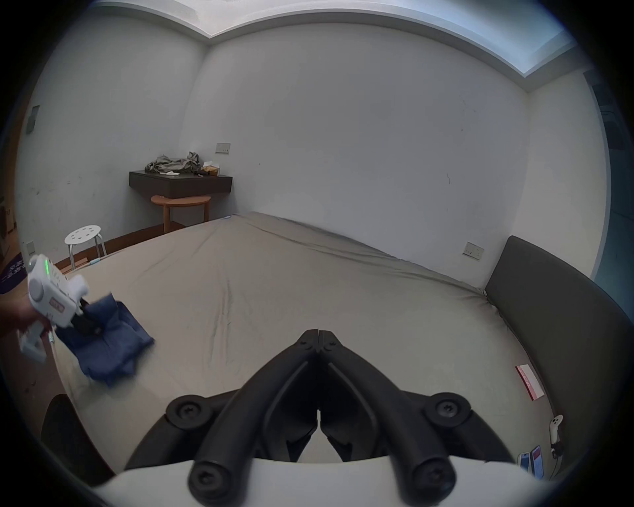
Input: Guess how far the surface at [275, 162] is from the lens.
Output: About 51.1 inches from the camera.
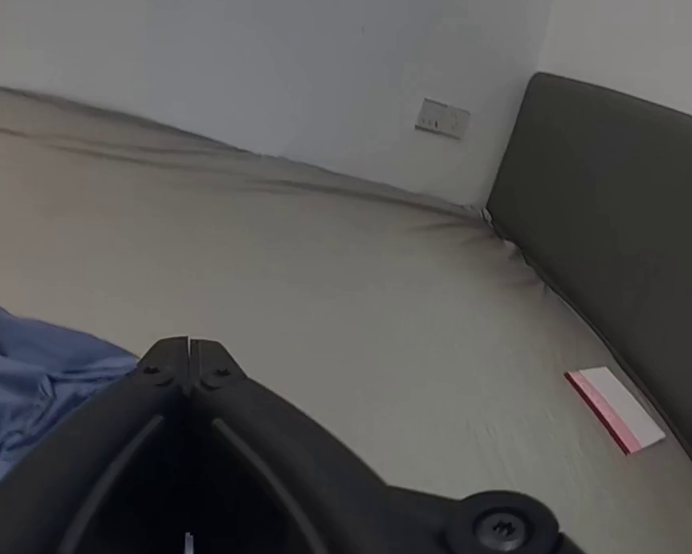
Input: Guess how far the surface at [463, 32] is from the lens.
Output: About 50.3 inches from the camera.
